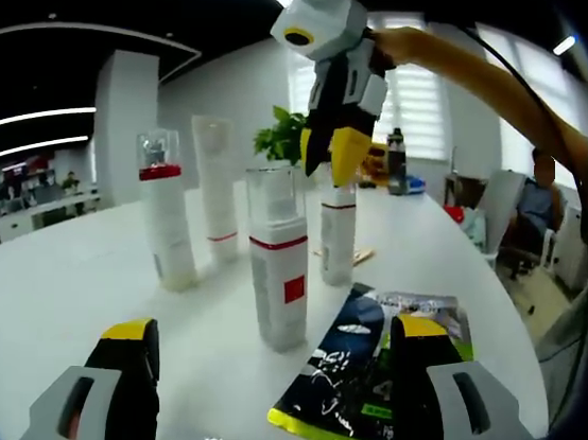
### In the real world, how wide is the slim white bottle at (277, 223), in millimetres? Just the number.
32

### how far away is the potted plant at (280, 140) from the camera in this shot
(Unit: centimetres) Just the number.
89.5

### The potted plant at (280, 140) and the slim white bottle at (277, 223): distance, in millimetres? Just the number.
846

